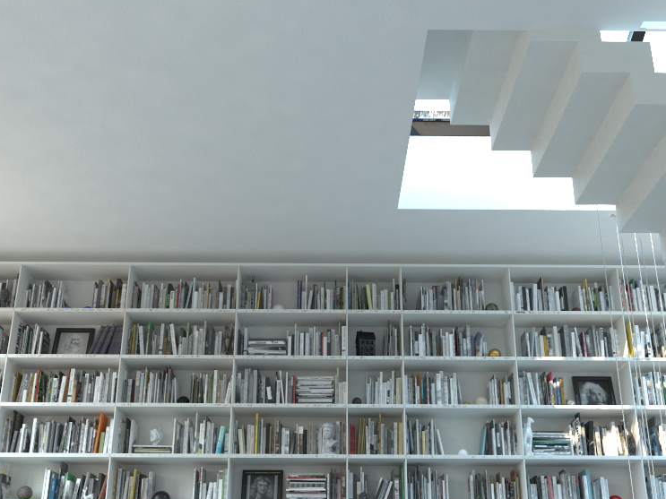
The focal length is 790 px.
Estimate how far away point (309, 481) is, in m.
5.78
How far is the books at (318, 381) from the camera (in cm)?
604.4
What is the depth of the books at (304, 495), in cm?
574.7
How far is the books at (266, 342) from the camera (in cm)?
616.2
